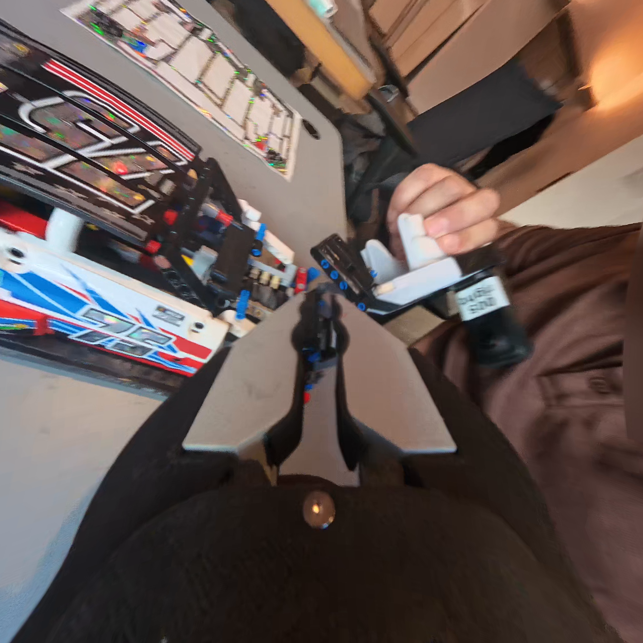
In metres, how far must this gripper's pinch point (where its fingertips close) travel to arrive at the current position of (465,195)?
0.143

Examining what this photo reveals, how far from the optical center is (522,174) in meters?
3.767

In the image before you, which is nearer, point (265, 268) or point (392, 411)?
point (392, 411)

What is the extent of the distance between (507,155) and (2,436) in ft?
15.594

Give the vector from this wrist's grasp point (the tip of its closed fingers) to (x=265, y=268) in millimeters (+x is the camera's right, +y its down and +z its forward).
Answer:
(-37, -21, 29)

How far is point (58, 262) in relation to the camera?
0.099 metres

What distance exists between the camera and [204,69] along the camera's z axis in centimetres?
28.0

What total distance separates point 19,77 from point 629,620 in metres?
0.402

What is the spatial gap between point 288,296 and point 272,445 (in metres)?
0.140

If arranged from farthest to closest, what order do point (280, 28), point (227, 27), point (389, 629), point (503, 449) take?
point (280, 28), point (227, 27), point (503, 449), point (389, 629)

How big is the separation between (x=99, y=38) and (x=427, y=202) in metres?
0.285

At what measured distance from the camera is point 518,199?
11.658 feet

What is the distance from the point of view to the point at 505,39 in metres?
3.860

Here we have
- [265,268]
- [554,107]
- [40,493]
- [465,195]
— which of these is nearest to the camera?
[40,493]

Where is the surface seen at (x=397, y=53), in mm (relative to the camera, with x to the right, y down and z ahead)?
(1203, -4247, 4279)

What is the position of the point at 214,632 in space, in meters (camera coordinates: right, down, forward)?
(-0.015, 0.043, 0.037)

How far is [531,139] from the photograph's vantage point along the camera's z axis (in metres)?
3.233

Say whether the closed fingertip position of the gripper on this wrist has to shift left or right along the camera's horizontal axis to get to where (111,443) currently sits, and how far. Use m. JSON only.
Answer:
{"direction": "left", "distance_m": 0.098}

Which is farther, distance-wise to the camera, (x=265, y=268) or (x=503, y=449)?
(x=265, y=268)

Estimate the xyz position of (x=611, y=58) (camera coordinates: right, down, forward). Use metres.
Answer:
(3.827, -3.469, 3.558)

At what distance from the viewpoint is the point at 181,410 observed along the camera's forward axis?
0.072m

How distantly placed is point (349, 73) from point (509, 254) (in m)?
0.350

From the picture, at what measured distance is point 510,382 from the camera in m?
0.251

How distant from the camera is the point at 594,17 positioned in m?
3.431

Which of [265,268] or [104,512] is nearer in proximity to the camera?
[104,512]

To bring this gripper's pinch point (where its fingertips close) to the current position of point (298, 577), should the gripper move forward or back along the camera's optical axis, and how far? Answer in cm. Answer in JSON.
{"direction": "back", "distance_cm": 11.0}

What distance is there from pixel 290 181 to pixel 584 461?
1.210 feet
